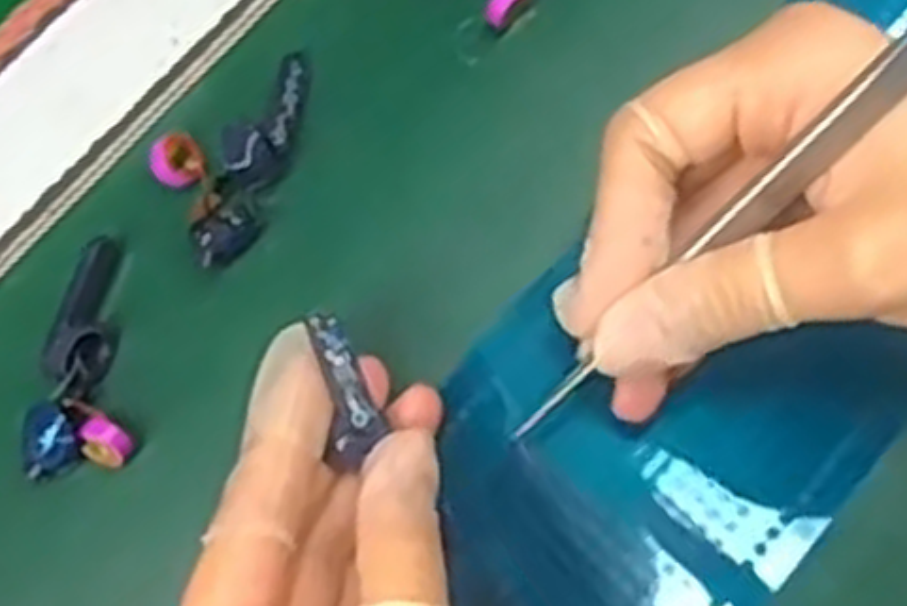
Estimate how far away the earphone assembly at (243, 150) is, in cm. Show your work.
Opposite edges: (150, 175), (311, 70)
Real span ≈ 4.6 cm
Span in pixels = sqrt((311 - 150)^2 + (175 - 70)^2) = 192 px
Focal length ≈ 1380 px
Distance = focal length * real span / span in pixels = 1380 * 4.6 / 192 = 33.1 cm
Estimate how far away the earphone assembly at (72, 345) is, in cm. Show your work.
Opposite edges: (96, 237), (116, 469)
Real span ≈ 5.4 cm
Span in pixels = sqrt((116 - 96)^2 + (469 - 237)^2) = 233 px
Distance = focal length * real span / span in pixels = 1380 * 5.4 / 233 = 32.0 cm
